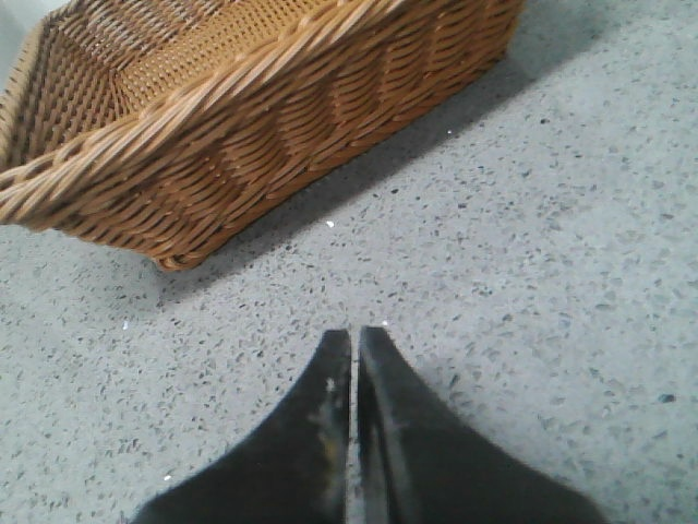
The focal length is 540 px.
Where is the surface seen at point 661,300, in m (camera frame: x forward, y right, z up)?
(0.138, 0.079, -0.015)

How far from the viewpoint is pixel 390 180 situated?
0.712 feet

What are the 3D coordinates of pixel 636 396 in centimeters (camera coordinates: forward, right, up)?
(12.4, 6.6, -3.6)

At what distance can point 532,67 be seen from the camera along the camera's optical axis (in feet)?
0.768

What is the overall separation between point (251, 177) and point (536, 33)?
15.0 centimetres

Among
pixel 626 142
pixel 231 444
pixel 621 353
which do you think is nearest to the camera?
pixel 621 353

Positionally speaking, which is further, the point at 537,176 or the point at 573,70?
the point at 573,70

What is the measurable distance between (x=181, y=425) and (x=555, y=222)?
134 mm

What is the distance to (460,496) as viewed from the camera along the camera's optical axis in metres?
0.055

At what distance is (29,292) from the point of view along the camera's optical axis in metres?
0.270

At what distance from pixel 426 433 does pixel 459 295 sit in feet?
0.315

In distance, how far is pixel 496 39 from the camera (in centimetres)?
23.2

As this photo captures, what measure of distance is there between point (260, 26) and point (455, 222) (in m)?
0.265

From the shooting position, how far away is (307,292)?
191 mm

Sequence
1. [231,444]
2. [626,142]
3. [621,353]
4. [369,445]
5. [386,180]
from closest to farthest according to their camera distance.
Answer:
[369,445]
[621,353]
[231,444]
[626,142]
[386,180]

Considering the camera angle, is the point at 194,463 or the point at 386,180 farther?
the point at 386,180

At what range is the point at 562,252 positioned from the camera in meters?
0.160

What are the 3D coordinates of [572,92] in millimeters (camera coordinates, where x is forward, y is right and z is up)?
(212, 87, 58)

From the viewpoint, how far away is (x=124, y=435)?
0.586ft

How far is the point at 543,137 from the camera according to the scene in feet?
0.655

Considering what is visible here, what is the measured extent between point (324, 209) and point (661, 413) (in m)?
0.139

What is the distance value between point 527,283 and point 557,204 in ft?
0.108
